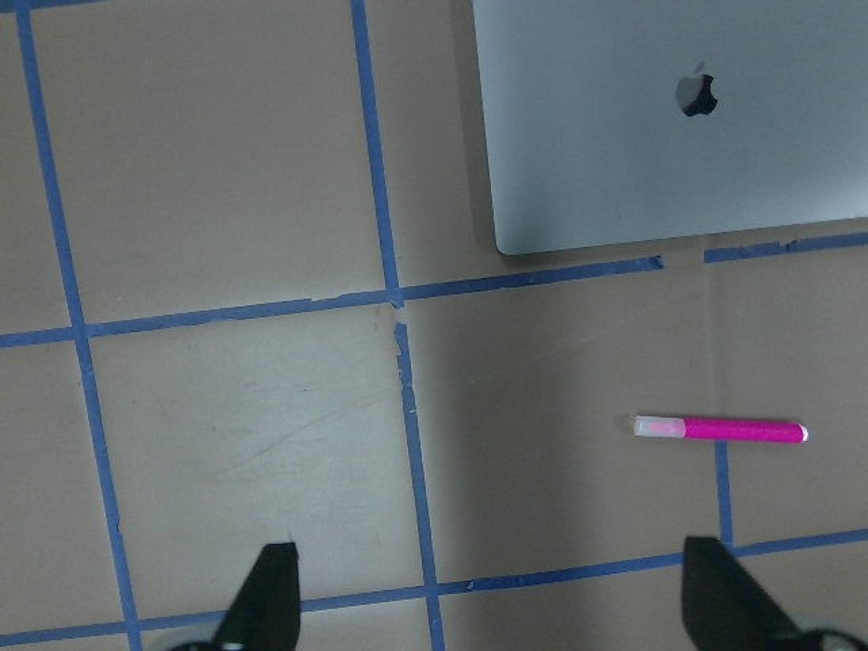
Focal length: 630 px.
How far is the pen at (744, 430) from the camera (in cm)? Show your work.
Real size: about 13.5 cm
Endpoints: (632, 425), (807, 433)
Size in the image = sqrt((807 - 632)^2 + (433 - 425)^2) = 175 px
Distance = focal length * real size / size in the image = 630 * 13.5 / 175 = 48.6 cm
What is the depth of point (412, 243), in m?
0.472
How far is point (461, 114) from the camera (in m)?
0.462
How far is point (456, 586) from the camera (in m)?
0.504
